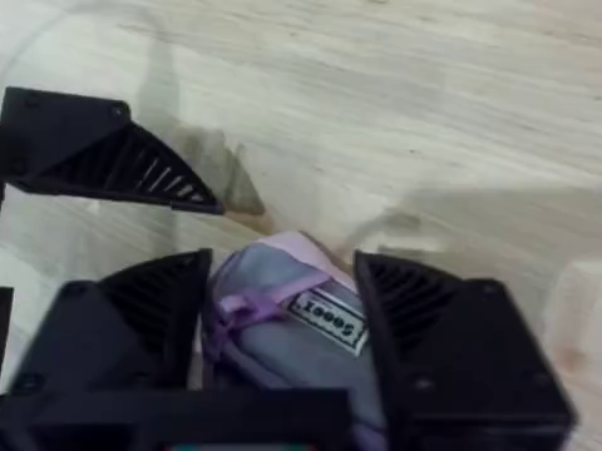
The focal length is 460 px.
Input: Checking: how far is pixel (543, 100) from my camera right now?
Output: 23.0 cm
Input: Checking: how far is pixel (266, 35) from my camera right now?
Output: 27.6 cm
Input: Checking: how far is pixel (440, 137) from my camera right now?
Output: 24.4 cm
Input: Checking: how far is pixel (494, 79) from my camera right now?
Output: 23.7 cm
Input: Checking: how far is pixel (284, 35) from my camera right now?
Output: 27.3 cm
Input: Checking: how far is pixel (129, 231) from my camera right now?
Output: 30.2 cm
Input: Measure how far pixel (543, 100) and pixel (440, 137) are from each other.
Output: 5.0 cm
Input: Range to pixel (363, 53)?
Output: 25.8 cm
